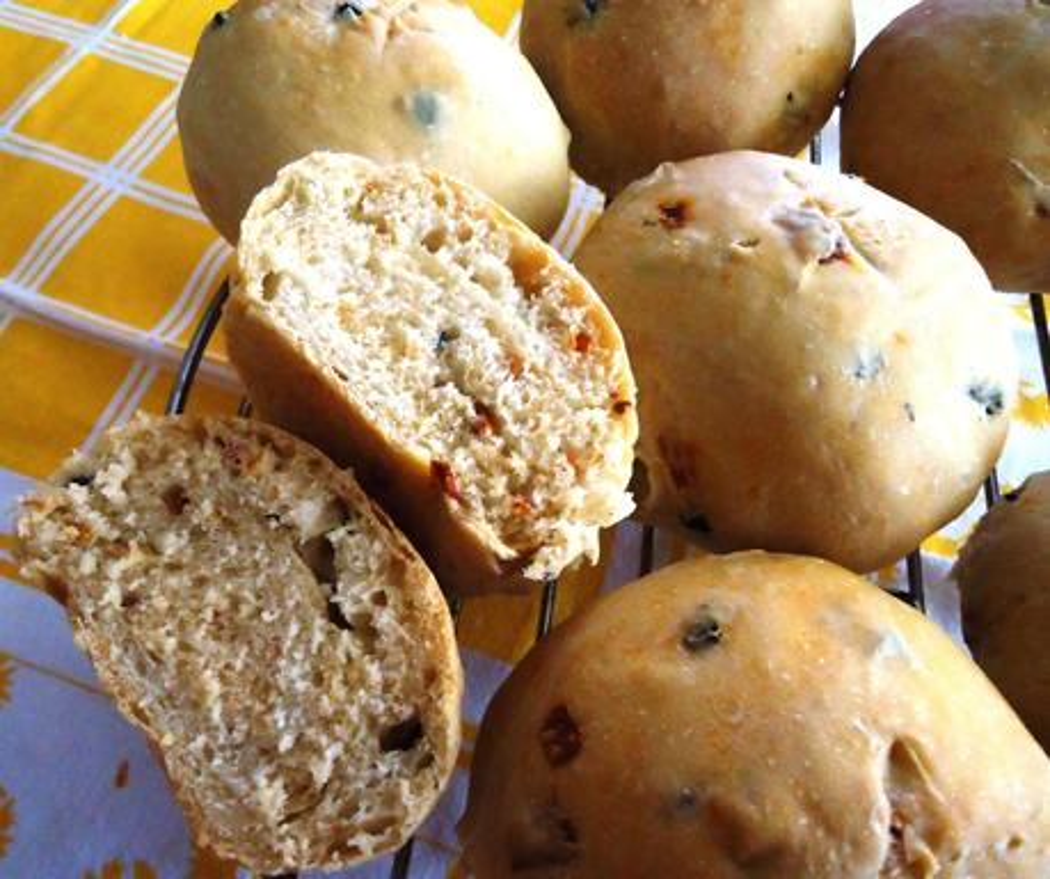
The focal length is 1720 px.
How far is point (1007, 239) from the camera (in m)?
0.343
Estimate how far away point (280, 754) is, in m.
0.264
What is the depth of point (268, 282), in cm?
27.2
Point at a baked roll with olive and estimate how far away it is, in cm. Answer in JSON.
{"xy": [801, 355], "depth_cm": 29.2}
